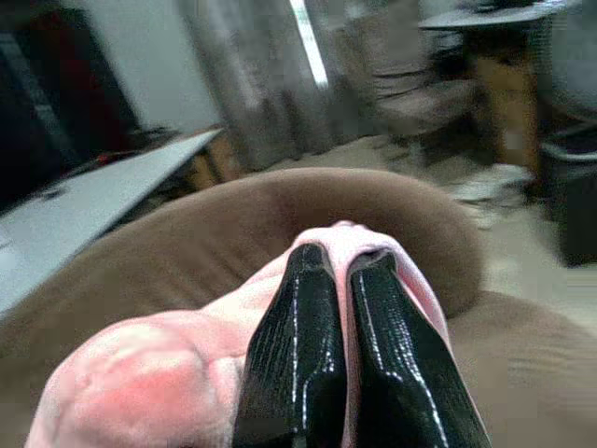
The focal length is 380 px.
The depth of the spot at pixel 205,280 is 60.4 cm.
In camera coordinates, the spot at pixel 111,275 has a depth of 55.4 cm.
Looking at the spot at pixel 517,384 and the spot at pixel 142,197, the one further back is the spot at pixel 142,197.
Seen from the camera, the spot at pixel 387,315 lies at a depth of 6.5 cm.
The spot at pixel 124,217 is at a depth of 79.5 cm.
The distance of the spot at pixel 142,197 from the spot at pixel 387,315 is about 86.9 cm.
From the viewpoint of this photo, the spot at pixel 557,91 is 97.0 cm away.
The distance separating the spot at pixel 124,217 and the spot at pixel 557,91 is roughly 108.4 cm.
